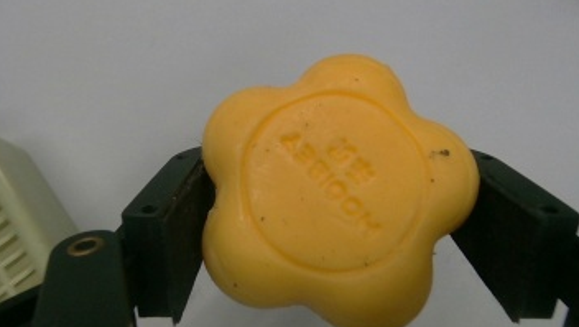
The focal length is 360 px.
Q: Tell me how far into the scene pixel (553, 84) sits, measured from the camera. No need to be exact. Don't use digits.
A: nineteen centimetres
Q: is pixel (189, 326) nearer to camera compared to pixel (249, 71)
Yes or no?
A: yes
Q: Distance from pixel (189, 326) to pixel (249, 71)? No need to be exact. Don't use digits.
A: thirteen centimetres
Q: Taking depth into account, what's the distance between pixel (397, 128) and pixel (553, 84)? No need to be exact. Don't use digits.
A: eighteen centimetres
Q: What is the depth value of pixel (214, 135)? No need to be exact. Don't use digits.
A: eight centimetres
